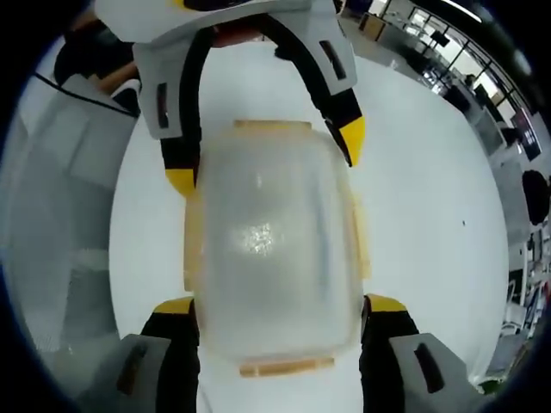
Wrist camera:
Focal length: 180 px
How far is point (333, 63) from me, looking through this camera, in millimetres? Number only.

73

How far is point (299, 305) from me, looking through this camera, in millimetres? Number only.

126

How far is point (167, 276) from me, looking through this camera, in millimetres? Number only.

152

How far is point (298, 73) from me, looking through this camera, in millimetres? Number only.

264

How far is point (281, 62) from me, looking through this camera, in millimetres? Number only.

274

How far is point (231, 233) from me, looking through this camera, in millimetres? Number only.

139

